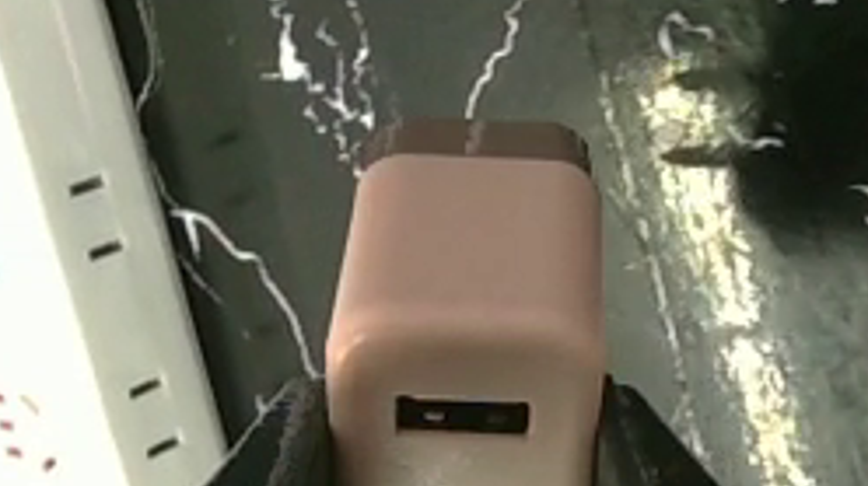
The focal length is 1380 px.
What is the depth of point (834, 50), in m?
0.169
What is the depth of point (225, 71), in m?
0.249
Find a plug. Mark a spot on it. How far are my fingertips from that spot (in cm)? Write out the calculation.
Where the fingertips would meet: at (463, 420), depth ≈ 14.9 cm
Plug: at (470, 312), depth ≈ 12.5 cm
Forward = object depth - fingertip depth = 12.5 - 14.9 = -2.4 cm
Right of the fingertips ≈ 0.1 cm
Down from the fingertips ≈ -1.3 cm
Total distance = √(forward² + right² + down²) = √((-2.4)² + 0.1² + (-1.3)²) = 2.7 cm
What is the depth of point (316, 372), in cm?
26.0
